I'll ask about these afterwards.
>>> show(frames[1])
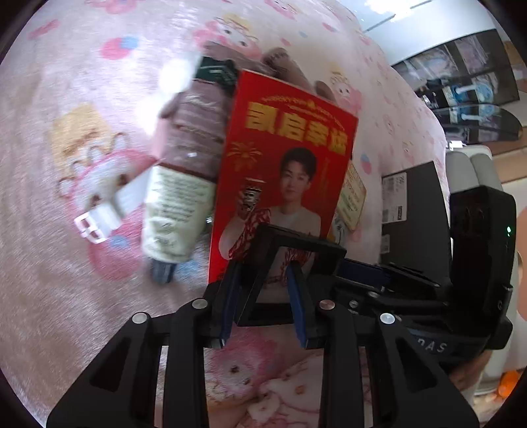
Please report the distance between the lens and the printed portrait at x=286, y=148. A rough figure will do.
about 104mm
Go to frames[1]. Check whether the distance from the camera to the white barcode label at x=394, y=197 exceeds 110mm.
yes
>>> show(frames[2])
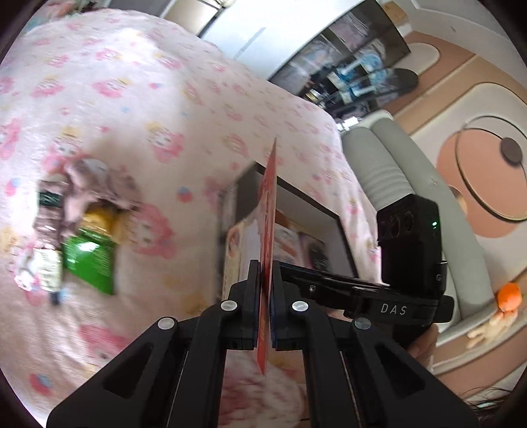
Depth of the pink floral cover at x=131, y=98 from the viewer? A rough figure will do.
about 313mm
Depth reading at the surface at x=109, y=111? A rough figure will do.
about 267mm
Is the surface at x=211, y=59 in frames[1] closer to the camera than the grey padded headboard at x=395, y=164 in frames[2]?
yes
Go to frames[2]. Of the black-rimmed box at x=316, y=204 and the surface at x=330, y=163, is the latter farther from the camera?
yes
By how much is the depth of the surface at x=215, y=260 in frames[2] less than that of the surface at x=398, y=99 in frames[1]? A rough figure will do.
256mm
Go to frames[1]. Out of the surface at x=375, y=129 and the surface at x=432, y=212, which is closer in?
the surface at x=432, y=212
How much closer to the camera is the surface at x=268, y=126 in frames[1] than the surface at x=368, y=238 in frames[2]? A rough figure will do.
565mm
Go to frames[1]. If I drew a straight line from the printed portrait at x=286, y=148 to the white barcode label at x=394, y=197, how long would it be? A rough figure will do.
about 255mm
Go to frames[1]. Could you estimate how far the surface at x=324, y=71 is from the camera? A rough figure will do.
about 226mm
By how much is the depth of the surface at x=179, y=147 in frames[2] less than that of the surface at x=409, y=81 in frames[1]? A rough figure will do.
792mm
